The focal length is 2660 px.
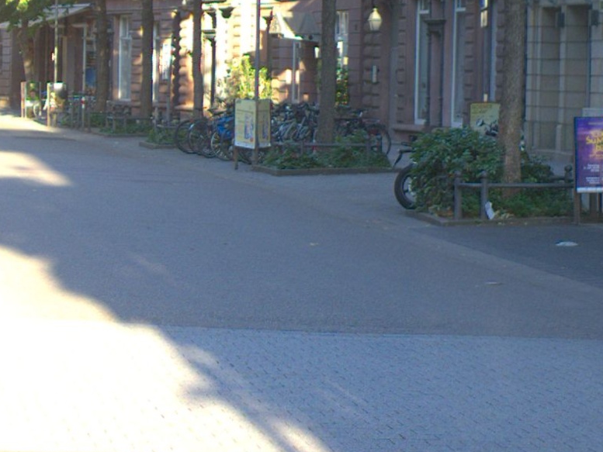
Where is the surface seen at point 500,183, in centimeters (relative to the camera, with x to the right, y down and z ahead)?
(240, -51, 3239)

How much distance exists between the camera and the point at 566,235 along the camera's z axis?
97.5 ft

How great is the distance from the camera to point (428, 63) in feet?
202

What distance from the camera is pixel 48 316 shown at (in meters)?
17.6

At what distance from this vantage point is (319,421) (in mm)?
12777

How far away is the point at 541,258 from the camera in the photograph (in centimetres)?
2654

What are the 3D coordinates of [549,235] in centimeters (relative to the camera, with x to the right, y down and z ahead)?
(275, 10, 2979)

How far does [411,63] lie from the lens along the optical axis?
63.9 metres

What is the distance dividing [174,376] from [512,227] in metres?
17.4

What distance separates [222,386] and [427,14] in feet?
157

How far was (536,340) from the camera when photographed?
58.1 ft

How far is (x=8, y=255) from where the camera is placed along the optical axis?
901 inches

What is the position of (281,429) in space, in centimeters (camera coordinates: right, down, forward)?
(-9, 93, 1231)

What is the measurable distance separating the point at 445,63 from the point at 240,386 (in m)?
47.8

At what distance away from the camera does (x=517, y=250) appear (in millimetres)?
27567
